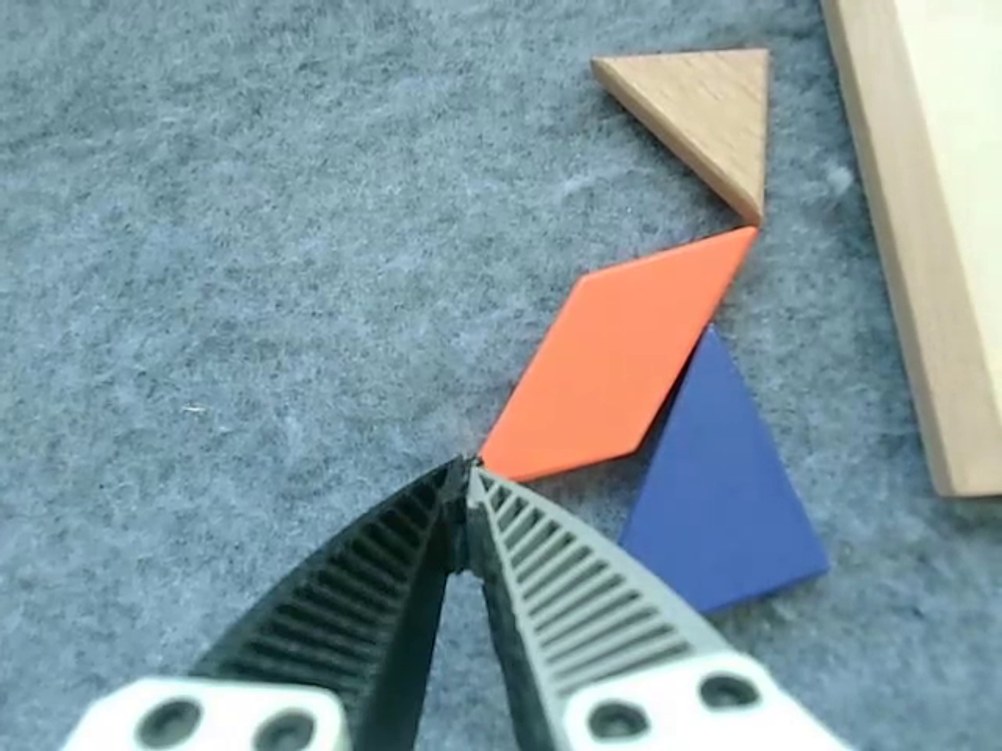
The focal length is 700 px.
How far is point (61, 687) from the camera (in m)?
0.154
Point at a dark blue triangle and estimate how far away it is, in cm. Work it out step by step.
Location: (717, 524)
Edge pixels: (631, 511), (774, 446)
Apparent size = √((774 - 631)² + (511 - 446)²) = 157 px
Real size ≈ 2.7 cm
Depth = focal length × real size / apparent size = 700 × 2.7 / 157 = 12.0 cm
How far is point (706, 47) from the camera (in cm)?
14.8
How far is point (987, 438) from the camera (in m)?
0.118
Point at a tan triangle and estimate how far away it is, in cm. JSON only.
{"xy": [700, 100], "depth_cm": 13.7}
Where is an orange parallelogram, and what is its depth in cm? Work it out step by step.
Location: (589, 395)
Edge pixels: (560, 313), (675, 379)
Apparent size = √((675 - 560)² + (379 - 313)²) = 133 px
Real size ≈ 2.5 cm
Depth = focal length × real size / apparent size = 700 × 2.5 / 133 = 13.2 cm
